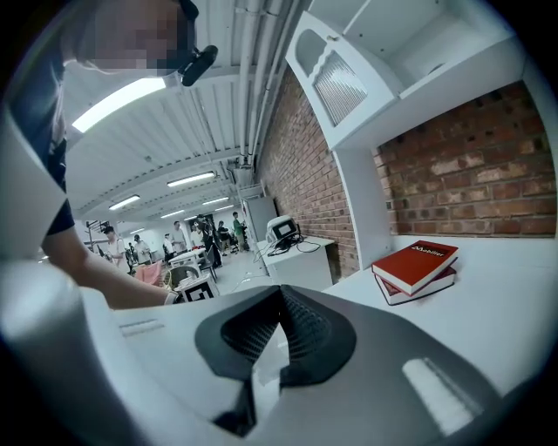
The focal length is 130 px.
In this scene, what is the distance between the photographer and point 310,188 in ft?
4.03

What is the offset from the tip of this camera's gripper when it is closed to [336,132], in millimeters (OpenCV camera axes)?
(201, -362, 283)

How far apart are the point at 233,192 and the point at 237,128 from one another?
6.710ft

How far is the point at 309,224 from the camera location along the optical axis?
1463 millimetres

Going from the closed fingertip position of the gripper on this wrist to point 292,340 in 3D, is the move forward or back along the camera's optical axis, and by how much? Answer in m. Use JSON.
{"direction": "back", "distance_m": 0.026}

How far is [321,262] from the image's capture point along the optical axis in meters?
1.02

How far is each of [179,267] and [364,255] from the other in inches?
98.34

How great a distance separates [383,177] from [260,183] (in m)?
2.98

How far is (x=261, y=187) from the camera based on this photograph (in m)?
3.14

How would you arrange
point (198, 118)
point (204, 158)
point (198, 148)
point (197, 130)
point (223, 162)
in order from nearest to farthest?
point (198, 118)
point (197, 130)
point (198, 148)
point (204, 158)
point (223, 162)

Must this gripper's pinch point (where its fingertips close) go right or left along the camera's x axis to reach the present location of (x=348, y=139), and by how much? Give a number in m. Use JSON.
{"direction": "right", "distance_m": 0.237}

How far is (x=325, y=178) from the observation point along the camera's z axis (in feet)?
3.23

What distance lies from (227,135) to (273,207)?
1692 mm

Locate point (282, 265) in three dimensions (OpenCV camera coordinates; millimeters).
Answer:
(5, 326, 945)

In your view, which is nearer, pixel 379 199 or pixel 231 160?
pixel 379 199

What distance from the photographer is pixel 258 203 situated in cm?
238.1

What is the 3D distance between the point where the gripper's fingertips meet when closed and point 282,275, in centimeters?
90.9

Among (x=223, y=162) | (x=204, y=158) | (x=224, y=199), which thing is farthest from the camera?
(x=224, y=199)

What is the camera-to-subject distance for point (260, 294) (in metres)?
0.09

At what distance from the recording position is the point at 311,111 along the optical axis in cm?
85.0

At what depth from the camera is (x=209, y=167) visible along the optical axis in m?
3.00

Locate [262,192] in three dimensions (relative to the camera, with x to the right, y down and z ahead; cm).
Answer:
(-45.1, -71.3, 315.2)

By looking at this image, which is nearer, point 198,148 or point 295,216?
point 295,216

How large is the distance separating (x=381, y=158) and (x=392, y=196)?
0.20 m

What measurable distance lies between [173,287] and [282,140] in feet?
8.31

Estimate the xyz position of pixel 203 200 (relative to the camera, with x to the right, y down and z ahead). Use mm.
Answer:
(-2360, -622, 3640)

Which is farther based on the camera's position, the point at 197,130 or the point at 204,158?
the point at 204,158
